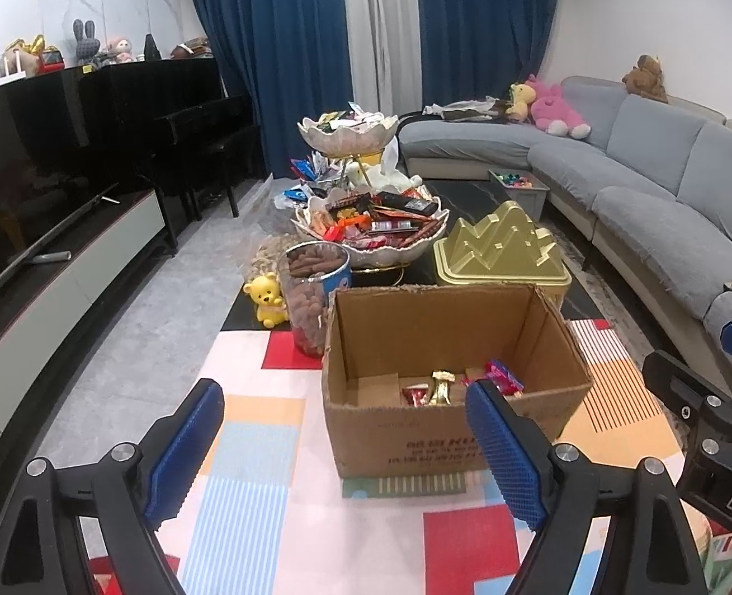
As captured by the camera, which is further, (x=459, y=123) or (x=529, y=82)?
(x=529, y=82)

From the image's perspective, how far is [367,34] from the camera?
1.981m

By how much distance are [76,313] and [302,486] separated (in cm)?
116.2

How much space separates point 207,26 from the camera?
1866mm

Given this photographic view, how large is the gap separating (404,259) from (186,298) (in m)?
1.148

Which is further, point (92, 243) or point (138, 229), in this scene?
point (138, 229)

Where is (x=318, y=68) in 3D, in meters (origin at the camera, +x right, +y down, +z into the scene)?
(-0.329, -1.697, 2.132)

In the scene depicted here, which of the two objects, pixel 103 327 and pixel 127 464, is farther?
pixel 103 327

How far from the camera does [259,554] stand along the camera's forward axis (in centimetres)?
26.6

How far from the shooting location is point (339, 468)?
0.320 metres

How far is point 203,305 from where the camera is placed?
1.293 metres

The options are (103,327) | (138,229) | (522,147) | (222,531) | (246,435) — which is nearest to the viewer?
(222,531)

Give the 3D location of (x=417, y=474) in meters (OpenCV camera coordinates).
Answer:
(0.058, 0.192, 0.335)

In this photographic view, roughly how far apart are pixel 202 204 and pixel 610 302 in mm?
2453

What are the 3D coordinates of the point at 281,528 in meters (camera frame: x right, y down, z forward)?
(-0.085, 0.242, 0.293)

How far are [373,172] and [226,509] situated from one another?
2.789 ft

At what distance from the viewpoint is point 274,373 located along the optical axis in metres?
0.471

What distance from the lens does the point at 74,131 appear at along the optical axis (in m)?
1.061

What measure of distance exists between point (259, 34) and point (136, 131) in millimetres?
1363

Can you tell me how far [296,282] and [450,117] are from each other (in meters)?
1.929

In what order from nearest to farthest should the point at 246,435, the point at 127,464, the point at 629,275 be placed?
the point at 127,464, the point at 246,435, the point at 629,275

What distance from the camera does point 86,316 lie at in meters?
0.995

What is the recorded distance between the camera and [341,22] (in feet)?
6.289
